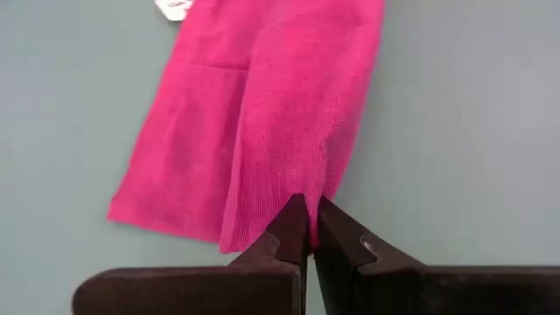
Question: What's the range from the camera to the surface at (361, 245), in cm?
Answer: 6.7 centimetres

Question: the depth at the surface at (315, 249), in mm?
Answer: 92 millimetres

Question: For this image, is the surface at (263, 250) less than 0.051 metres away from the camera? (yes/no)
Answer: No

